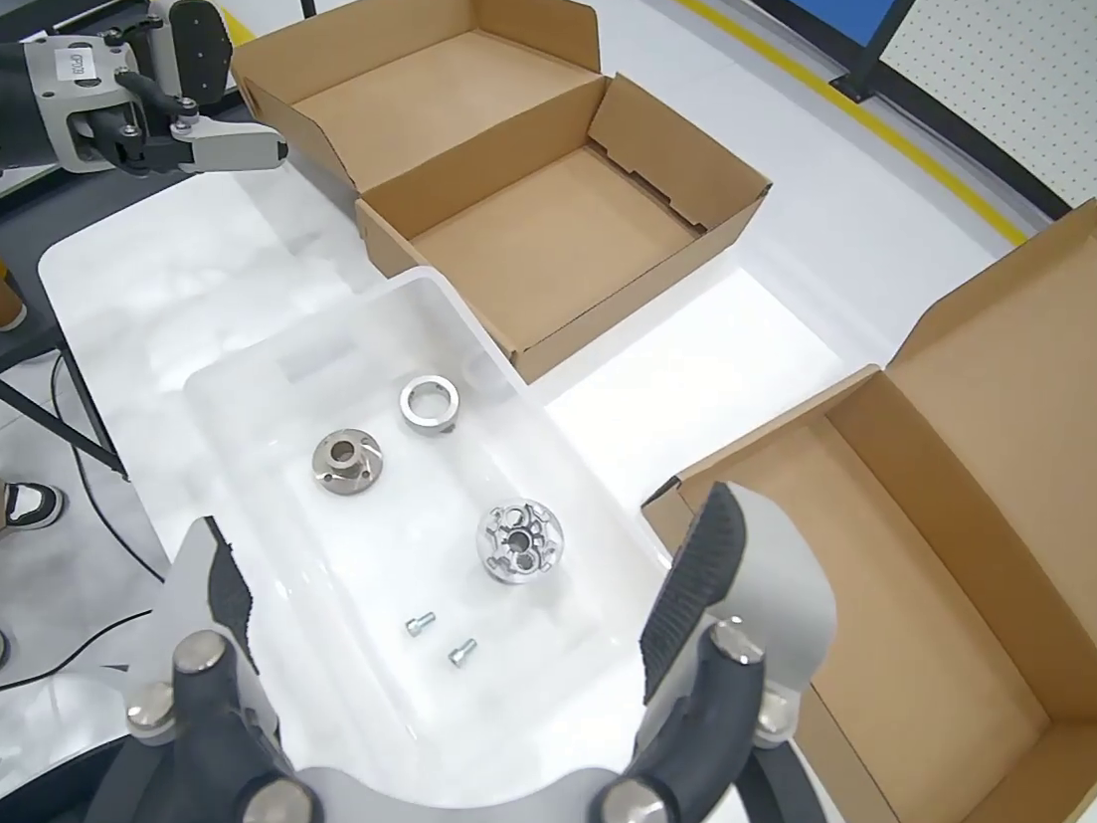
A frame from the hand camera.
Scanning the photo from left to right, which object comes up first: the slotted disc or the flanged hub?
the flanged hub
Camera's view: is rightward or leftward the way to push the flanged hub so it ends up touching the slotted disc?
rightward
